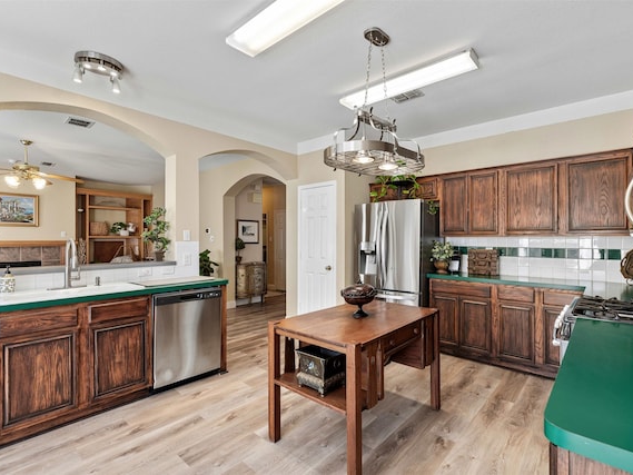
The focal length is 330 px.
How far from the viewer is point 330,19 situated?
205 centimetres

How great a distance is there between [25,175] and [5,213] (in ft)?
8.49

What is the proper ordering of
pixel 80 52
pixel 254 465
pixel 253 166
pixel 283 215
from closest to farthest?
pixel 254 465 < pixel 80 52 < pixel 253 166 < pixel 283 215

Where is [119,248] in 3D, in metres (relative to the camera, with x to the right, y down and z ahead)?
(-4.67, 0.26, 8.10)

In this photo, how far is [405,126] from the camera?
3.92 meters

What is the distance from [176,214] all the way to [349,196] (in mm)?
2095

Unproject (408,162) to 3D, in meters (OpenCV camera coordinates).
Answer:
(0.63, -0.51, 2.26)

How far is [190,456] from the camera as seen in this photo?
2.07 m

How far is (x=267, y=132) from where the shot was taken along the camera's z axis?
4.32 metres

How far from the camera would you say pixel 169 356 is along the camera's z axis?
9.51 ft

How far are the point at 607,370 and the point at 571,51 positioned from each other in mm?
2389

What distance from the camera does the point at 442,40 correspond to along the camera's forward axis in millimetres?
2236

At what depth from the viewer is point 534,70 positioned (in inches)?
102

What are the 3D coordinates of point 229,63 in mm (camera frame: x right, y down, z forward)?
(-673, -1356, 2629)

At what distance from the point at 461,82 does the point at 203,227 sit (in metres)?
4.66

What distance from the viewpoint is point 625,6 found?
1.87m

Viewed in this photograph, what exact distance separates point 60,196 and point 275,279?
4837 millimetres

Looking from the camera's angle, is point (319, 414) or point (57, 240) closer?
point (319, 414)

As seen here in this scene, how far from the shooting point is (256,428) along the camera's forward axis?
2352 millimetres

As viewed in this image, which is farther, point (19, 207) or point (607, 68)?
point (19, 207)

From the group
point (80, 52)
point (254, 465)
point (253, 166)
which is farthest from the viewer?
point (253, 166)

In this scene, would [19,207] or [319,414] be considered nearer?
[319,414]

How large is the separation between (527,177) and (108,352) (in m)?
4.17
